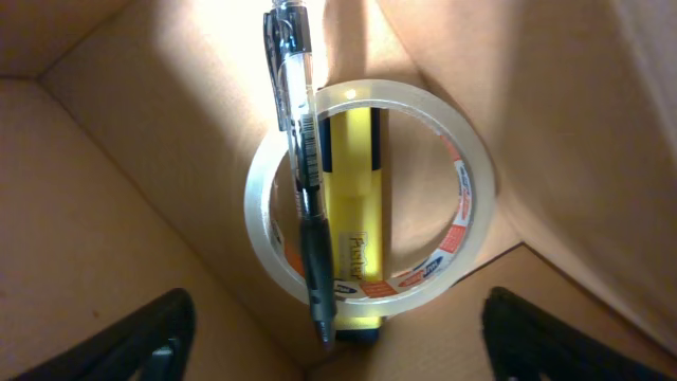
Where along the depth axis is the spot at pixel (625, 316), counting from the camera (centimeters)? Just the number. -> 10.5
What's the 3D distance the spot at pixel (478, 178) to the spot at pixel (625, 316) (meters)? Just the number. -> 0.061
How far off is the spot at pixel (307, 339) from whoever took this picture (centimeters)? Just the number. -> 17.4
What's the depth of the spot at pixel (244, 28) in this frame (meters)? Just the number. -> 0.134
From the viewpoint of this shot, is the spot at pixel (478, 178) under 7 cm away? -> no
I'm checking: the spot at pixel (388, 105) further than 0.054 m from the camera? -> yes
